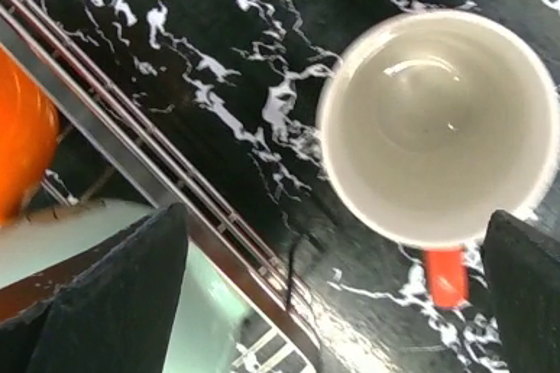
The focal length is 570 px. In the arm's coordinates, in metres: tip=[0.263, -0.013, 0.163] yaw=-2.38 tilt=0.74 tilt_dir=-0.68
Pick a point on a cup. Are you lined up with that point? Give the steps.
Cup: at (439, 119)
Spot straight below the gripper: (350, 183)
Error right in the picture: about 0.036 m
Error up in the picture: about 0.015 m
Picture right, in the arm's axes = (cos(yaw), sin(yaw)) = (cos(-2.38), sin(-2.38)) = (-0.724, -0.690)
Picture up, in the arm's axes = (-sin(yaw), cos(yaw)) = (0.690, -0.724)
Move = error right * picture right + error up * picture up = 0.036 * (-0.724, -0.690) + 0.015 * (0.690, -0.724) = (-0.016, -0.036) m
Goal = tip + move = (0.263, -0.013) + (-0.016, -0.036) = (0.247, -0.049) m
Distance to move = sqrt((-0.016)^2 + (-0.036)^2) = 0.039 m
Lined up (within 0.02 m)? 0.039 >= 0.02, so no
